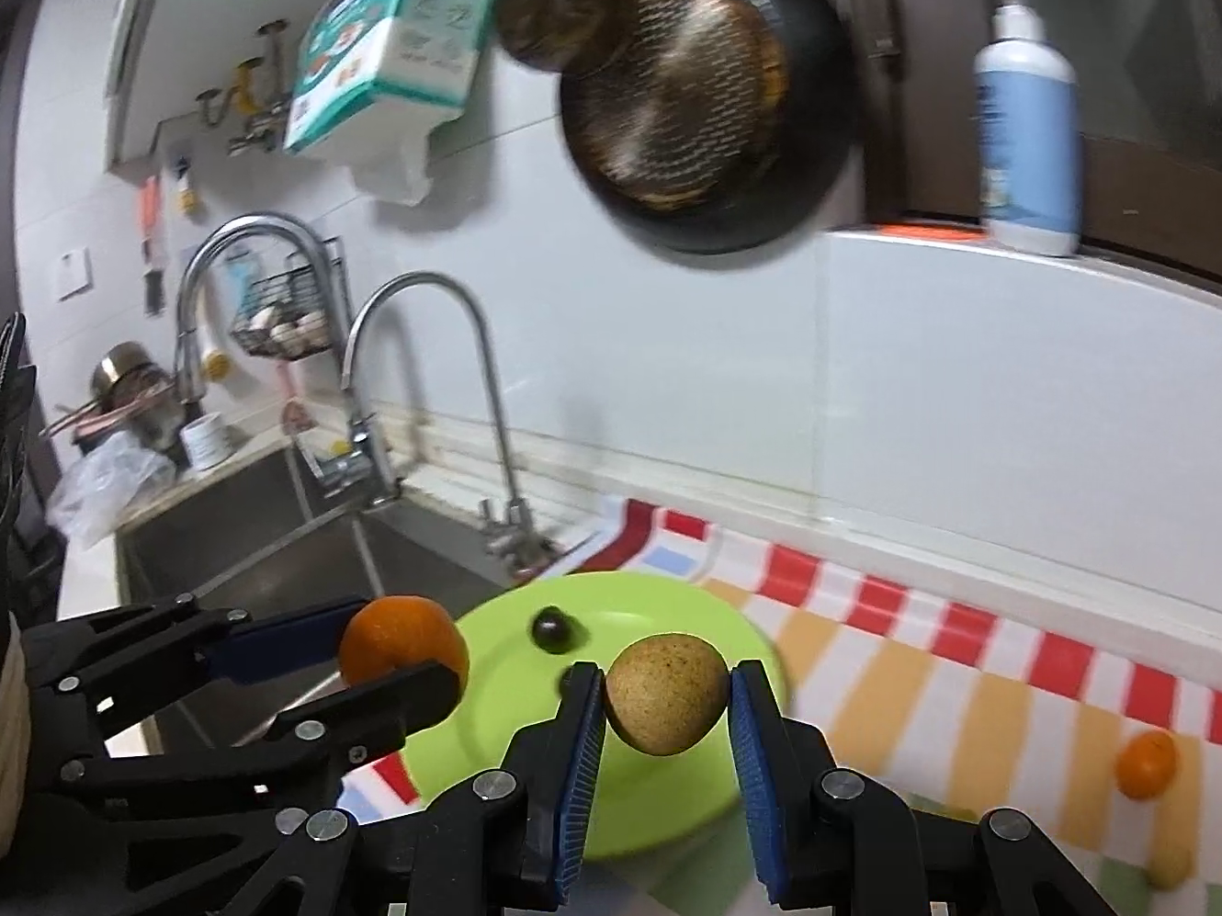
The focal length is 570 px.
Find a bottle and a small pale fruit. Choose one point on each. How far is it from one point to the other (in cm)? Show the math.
Bottle: at (1027, 186), depth ≈ 22.7 cm
Small pale fruit: at (670, 680), depth ≈ 11.0 cm
Difference in the image plane ≈ 30.0 cm
Depth difference = 22.7 − 11.0 = 11.7 cm
Distance = √(difference in the image plane² + depth difference²) = √(30.0² + 11.7²) = 32.2 cm
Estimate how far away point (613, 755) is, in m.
0.29
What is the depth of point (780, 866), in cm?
6.7
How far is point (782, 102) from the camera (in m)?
0.24
